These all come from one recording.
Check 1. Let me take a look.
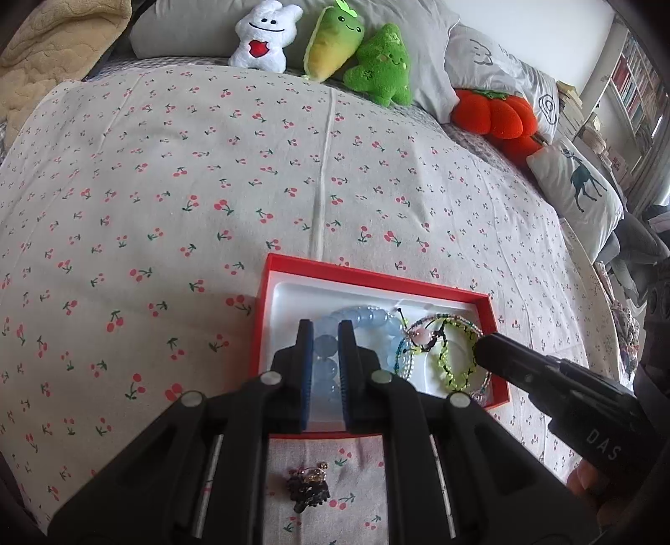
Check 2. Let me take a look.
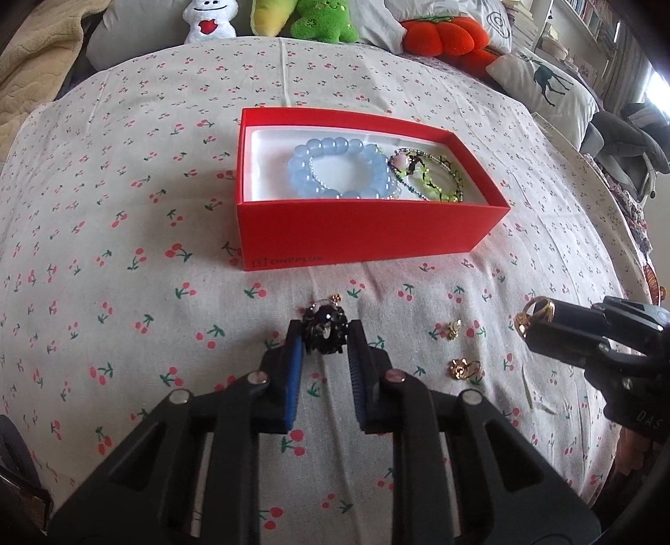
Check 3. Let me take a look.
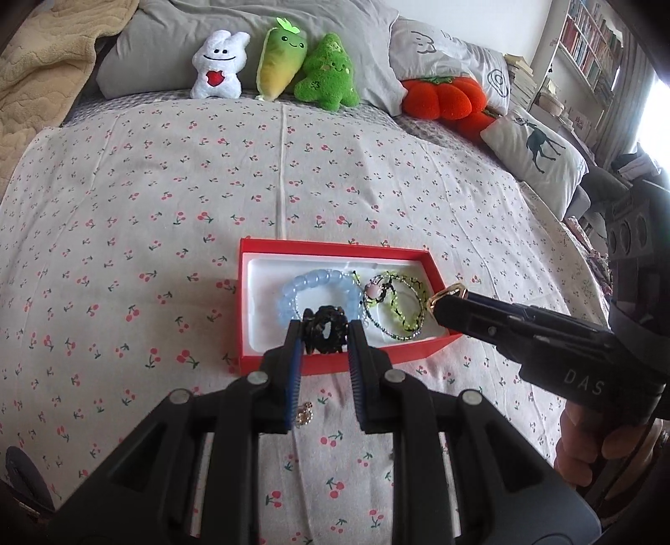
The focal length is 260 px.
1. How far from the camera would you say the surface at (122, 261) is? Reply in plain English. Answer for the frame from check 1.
The surface at (122, 261) sits about 15.0 centimetres away.
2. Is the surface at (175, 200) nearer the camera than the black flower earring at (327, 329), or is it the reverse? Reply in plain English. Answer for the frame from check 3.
It looks like the black flower earring at (327, 329) is nearer.
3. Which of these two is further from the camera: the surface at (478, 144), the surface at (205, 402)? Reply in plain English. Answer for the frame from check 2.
The surface at (478, 144), by depth.
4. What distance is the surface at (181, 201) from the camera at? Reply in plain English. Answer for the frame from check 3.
About 25.4 centimetres from the camera.
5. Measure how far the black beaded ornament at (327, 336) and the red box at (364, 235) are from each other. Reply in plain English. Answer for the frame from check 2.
Roughly 5.7 centimetres.
